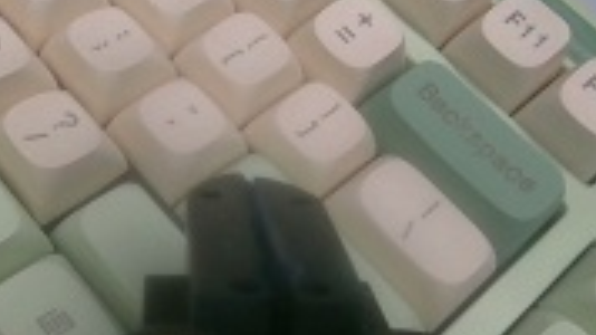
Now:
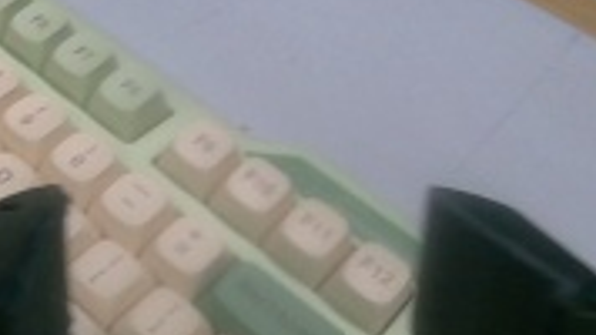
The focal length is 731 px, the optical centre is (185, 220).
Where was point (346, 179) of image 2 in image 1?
out of view
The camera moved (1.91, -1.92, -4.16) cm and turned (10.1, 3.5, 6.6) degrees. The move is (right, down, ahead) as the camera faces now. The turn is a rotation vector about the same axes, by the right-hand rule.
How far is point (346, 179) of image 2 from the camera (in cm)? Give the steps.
Same point in image 1: out of view, so can't triangulate
Depth by eye ≈ 21.1 cm
